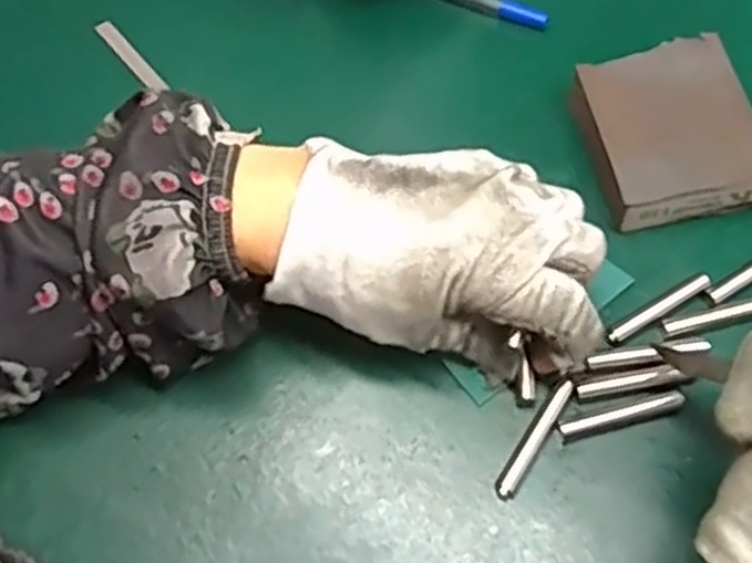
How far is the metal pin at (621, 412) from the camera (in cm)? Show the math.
Opposite edges: (559, 433), (685, 398)
Real size: about 4.8 cm
Size in the image = sqrt((685 - 559)^2 + (433 - 398)^2) = 131 px
Focal length: about 850 px
Distance from the camera = focal length * real size / size in the image = 850 * 4.8 / 131 = 31.1 cm
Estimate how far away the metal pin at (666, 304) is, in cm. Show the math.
Opposite edges: (608, 340), (709, 277)
Real size: about 4.8 cm
Size in the image = sqrt((709 - 608)^2 + (340 - 277)^2) = 119 px
Distance from the camera = focal length * real size / size in the image = 850 * 4.8 / 119 = 34.3 cm
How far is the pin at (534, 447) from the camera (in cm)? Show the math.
Opposite edges: (570, 379), (499, 498)
Real size: about 5.1 cm
Size in the image = sqrt((570 - 499)^2 + (498 - 379)^2) = 139 px
Distance from the camera = focal length * real size / size in the image = 850 * 5.1 / 139 = 31.2 cm
